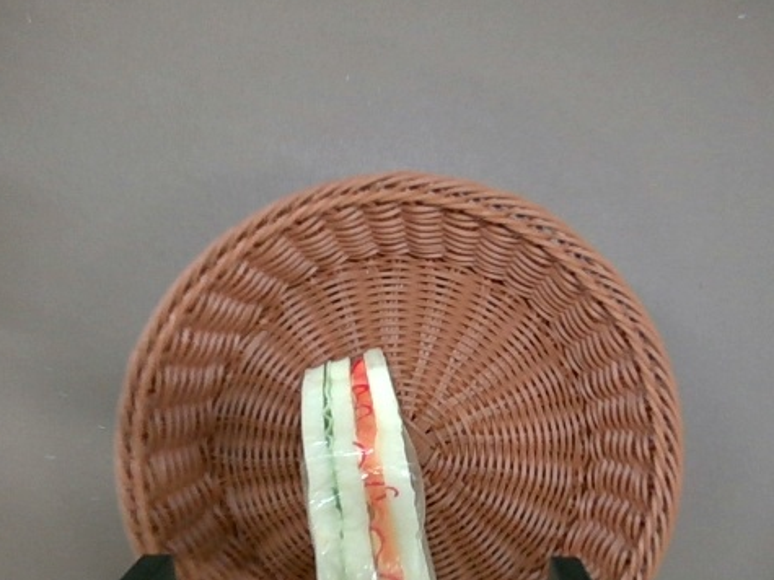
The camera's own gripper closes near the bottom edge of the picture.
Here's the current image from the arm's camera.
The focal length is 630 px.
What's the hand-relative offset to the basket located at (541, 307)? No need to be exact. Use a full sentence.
The fingertips will meet the basket after a gripper-frame move of 3 inches to the right, 2 inches up and 8 inches forward.
